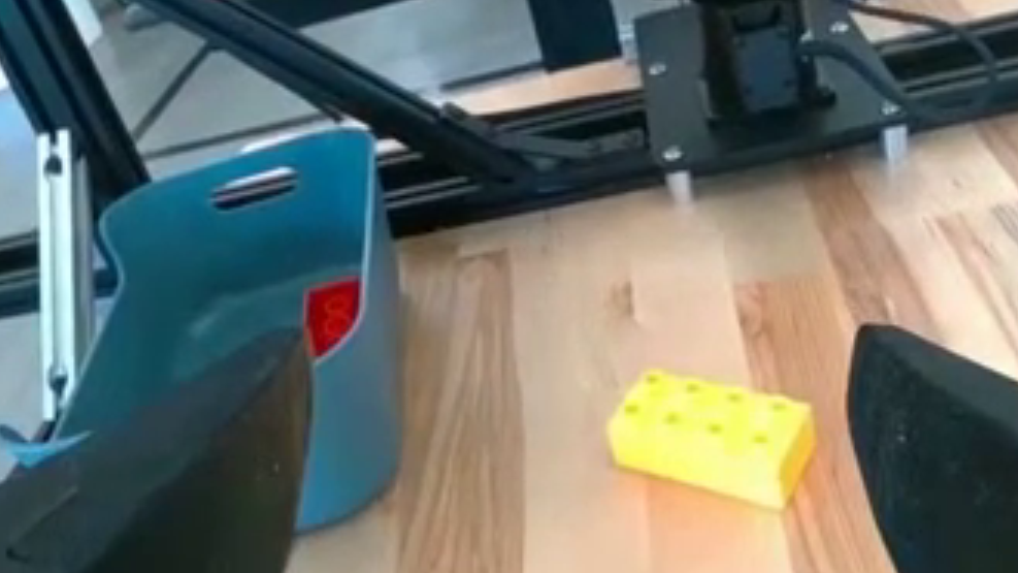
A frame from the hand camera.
(1) hey which is further back, the teal bin at column 239, row 236 or the yellow block
Solution: The teal bin.
(2) Can you estimate how long the yellow block is?
Solution: 67 millimetres.
(3) Edge to edge, how wide is the yellow block?
Solution: 35 millimetres.
